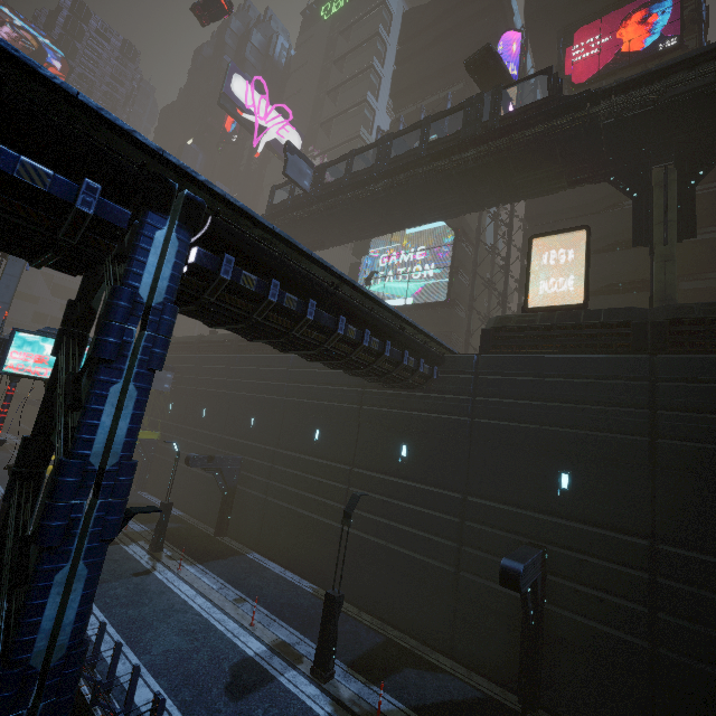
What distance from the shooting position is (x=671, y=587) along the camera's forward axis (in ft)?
34.6

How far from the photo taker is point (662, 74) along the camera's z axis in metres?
14.7

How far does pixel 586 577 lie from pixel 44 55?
118627 mm

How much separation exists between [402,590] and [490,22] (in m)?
47.5

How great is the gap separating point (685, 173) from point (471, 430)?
14.9 metres

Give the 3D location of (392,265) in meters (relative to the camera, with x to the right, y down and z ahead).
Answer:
(3.22, -8.71, 33.78)

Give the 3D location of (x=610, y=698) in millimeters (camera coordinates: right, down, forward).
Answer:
(7663, 10348, 10875)

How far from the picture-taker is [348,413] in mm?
19281

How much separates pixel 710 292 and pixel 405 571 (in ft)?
72.8

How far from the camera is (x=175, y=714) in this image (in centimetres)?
929

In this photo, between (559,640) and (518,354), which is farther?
(518,354)

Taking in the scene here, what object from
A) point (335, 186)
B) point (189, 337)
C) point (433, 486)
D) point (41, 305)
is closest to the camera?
point (433, 486)

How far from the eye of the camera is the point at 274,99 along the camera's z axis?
72.9 m

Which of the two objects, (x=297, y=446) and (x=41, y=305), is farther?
(x=41, y=305)

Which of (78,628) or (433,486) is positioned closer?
(78,628)

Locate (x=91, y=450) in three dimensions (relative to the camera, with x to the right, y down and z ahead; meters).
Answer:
(-4.47, 1.55, 6.00)

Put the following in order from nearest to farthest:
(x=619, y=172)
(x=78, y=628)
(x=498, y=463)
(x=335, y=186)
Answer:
(x=78, y=628) < (x=498, y=463) < (x=619, y=172) < (x=335, y=186)

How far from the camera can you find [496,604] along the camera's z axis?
514 inches

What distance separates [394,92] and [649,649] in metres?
48.9

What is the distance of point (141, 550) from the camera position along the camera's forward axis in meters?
18.7

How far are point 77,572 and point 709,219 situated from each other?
105ft

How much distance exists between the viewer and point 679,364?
1168 cm

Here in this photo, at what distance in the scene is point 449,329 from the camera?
2995 cm
